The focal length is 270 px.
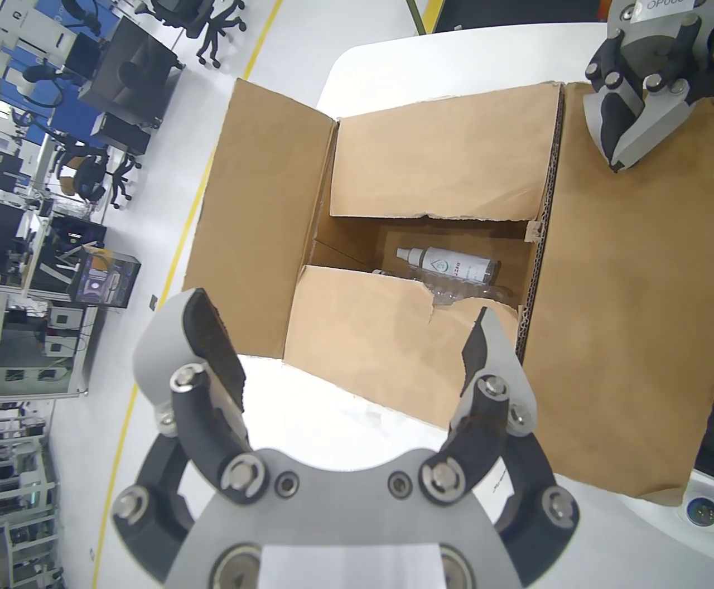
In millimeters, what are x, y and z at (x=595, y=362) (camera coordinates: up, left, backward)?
(-43, -165, -168)

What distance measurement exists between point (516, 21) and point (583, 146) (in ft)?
3.450

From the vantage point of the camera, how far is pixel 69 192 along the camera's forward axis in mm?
2950

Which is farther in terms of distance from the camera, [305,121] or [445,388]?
[305,121]

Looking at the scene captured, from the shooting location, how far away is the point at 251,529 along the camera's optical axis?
0.051 metres

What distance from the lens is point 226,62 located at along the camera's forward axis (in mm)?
2187

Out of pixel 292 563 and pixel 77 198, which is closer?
pixel 292 563

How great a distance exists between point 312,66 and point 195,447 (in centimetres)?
205.1

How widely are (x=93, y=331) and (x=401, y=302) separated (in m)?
3.792

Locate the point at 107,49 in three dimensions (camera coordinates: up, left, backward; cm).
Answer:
(229.7, 222.4, -215.7)

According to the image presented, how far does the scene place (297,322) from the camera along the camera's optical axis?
1.016 feet

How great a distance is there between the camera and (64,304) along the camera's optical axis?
2.369 meters

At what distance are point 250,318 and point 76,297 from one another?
2879 mm

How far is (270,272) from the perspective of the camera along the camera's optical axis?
12.34 inches

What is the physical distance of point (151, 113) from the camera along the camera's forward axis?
2.627 metres

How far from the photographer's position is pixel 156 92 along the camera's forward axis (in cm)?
256.9

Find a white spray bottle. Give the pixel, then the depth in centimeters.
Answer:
[447, 268], 35.9 centimeters

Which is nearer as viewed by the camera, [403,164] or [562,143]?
[562,143]
